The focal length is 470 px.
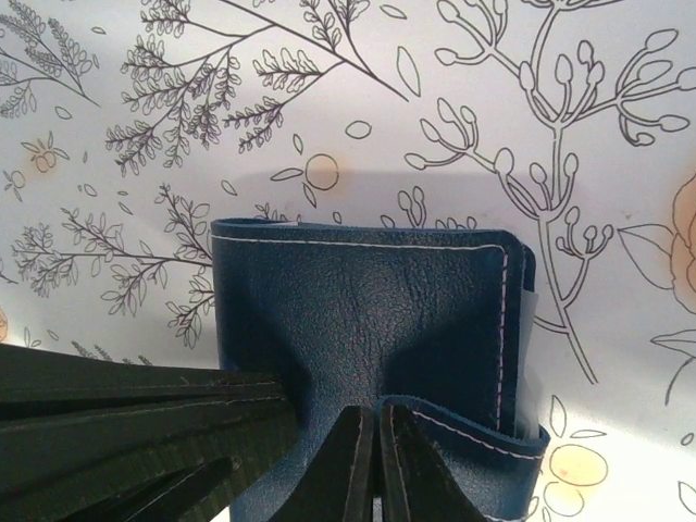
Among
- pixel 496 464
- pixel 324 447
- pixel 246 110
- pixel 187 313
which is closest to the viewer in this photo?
pixel 324 447

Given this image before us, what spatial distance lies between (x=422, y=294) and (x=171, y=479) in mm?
69

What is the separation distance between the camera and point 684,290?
0.300 feet

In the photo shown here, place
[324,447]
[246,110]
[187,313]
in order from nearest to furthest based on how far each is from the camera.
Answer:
[324,447], [246,110], [187,313]

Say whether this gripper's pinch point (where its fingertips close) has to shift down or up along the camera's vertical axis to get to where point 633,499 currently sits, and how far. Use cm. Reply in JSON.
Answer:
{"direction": "down", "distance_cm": 2.1}

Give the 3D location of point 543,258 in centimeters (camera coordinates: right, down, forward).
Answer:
(4.3, -0.1, 10.1)

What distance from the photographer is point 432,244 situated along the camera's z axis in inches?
3.59

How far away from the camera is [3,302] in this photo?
0.562ft

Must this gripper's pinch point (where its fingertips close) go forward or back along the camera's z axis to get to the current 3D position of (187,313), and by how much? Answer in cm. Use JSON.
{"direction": "forward", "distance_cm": 4.6}

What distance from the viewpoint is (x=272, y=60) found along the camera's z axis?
0.116 meters

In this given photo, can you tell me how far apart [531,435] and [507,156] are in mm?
61

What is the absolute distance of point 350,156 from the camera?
11.3 cm

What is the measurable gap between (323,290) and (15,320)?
13.2 cm

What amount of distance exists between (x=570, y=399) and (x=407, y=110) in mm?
76

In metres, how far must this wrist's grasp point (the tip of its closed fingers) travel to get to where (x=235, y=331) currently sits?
0.046

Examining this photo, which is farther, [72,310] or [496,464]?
[72,310]

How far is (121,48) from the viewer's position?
132 mm

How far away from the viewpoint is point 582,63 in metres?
0.091

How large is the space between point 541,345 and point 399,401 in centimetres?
3.5

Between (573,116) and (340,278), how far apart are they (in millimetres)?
59

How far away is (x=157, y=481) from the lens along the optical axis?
4.12 inches

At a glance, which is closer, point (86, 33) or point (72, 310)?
point (86, 33)

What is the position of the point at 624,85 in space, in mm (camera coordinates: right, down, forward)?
(55, -35, 89)

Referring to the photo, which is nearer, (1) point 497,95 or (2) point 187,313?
(1) point 497,95

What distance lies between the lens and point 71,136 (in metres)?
0.145

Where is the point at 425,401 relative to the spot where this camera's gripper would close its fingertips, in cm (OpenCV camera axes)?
(0.9, -0.5, 0.3)

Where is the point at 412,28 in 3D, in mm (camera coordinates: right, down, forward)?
(14, -51, 102)
